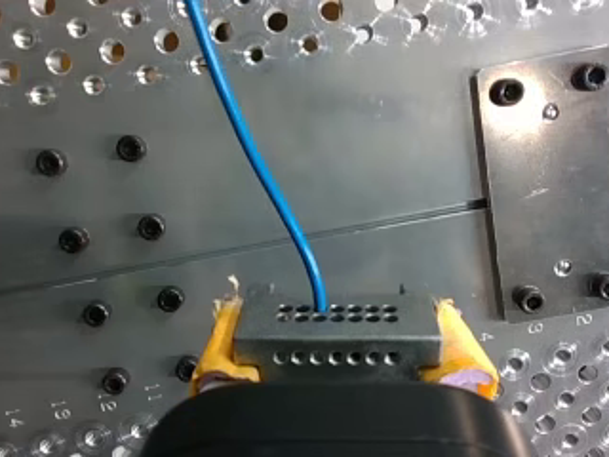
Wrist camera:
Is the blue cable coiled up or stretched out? It is stretched out in a gentle curve rather than coiled.
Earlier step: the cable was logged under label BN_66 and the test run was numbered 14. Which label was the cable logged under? The cable was logged under label BN_66.
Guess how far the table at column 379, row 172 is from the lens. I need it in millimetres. 220 mm
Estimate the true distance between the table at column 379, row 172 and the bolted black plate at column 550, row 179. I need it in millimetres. 65 mm
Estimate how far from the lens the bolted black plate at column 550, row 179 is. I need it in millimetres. 215 mm
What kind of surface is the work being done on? It is a grey metal surface with many round holes and bolts in it.
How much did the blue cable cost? I can't tell the cable's price from the photo.
